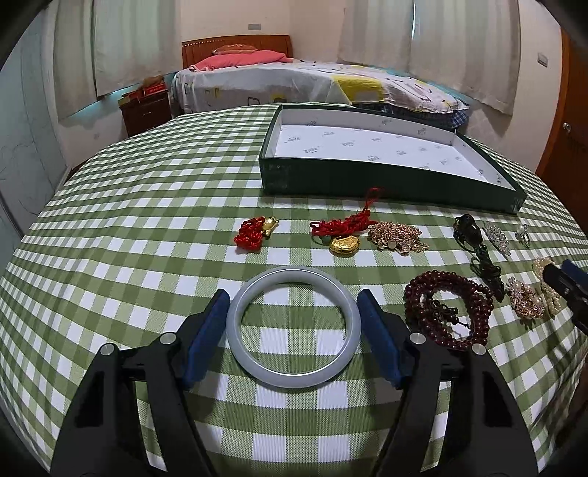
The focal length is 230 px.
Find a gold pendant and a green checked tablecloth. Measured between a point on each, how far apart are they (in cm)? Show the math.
Gold pendant: at (342, 244), depth ~ 14.9 cm
Green checked tablecloth: at (147, 228), depth ~ 16.6 cm
Offset in the image plane ~ 15.9 cm
Depth offset = 16.6 - 14.9 = 1.7 cm
Straight-line distance = sqrt(offset in the image plane**2 + depth offset**2) = sqrt(15.9**2 + 1.7**2) = 16.0 cm
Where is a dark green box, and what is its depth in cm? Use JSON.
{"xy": [386, 180], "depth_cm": 17.9}
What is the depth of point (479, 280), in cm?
12.9
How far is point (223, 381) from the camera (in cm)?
9.1
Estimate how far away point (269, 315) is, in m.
0.119
